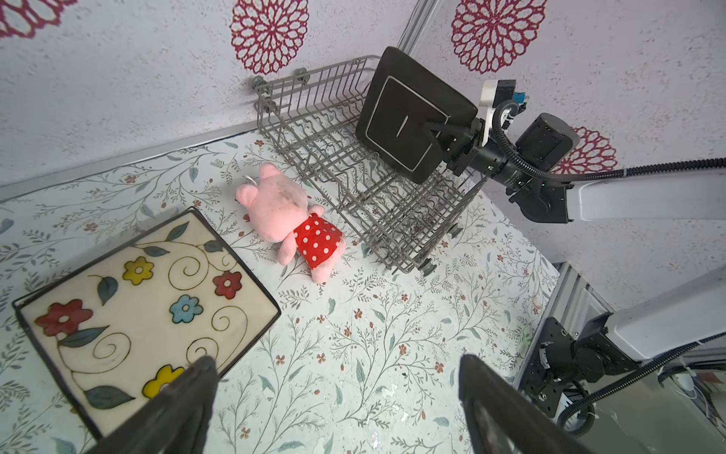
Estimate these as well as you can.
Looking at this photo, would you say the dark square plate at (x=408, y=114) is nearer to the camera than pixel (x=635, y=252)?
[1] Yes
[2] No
1
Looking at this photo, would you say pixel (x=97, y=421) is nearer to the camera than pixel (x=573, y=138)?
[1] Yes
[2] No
1
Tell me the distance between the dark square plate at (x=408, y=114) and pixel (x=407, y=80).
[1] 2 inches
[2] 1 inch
1
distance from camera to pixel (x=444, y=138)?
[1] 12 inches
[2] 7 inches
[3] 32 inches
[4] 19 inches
4
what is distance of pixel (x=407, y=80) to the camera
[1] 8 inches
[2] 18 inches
2
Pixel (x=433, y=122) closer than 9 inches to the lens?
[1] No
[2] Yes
1
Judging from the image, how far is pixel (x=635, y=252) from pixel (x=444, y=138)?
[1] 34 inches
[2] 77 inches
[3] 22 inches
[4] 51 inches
3
